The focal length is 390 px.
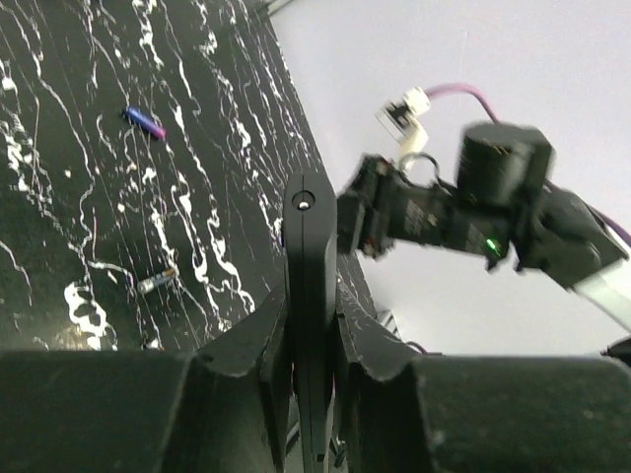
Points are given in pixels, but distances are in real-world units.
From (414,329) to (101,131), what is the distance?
2.351ft

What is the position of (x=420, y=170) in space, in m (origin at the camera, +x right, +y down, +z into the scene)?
(0.210, -0.141, 0.781)

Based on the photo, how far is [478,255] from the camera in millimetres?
356

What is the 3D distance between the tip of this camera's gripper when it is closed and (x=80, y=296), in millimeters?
220

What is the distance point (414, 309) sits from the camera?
2.762 ft

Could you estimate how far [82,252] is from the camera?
294 millimetres

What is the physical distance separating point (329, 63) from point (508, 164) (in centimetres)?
62.0

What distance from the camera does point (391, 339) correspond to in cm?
9.0

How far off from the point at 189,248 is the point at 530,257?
322mm

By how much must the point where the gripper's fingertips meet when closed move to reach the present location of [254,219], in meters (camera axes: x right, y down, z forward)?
(-0.081, -0.047, 0.363)

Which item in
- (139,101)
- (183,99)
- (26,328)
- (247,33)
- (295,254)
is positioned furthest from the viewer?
(247,33)

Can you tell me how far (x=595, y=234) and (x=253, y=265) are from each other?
35.1 centimetres

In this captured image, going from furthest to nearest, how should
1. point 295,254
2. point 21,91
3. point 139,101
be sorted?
point 139,101
point 21,91
point 295,254

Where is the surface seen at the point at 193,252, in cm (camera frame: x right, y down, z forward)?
(-12.7, 1.3, 39.7)

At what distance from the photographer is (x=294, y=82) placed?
80.6 cm

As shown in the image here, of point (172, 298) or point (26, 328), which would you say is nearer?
point (26, 328)

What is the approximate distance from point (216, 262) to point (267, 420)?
1.181 feet

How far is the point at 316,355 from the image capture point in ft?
0.348

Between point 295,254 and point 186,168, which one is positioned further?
point 186,168

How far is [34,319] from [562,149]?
79.1 centimetres

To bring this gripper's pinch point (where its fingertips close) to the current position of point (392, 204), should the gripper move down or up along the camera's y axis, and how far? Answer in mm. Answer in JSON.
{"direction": "up", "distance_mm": 54}

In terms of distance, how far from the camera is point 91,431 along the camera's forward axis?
0.030 meters

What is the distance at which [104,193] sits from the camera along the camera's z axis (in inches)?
12.84

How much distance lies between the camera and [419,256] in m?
0.818

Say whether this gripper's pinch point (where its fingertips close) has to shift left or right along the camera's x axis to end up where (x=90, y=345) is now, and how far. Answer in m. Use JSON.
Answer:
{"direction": "left", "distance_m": 0.163}

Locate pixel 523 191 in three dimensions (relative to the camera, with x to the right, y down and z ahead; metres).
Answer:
(0.175, -0.041, 0.323)

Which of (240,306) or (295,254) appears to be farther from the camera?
(240,306)
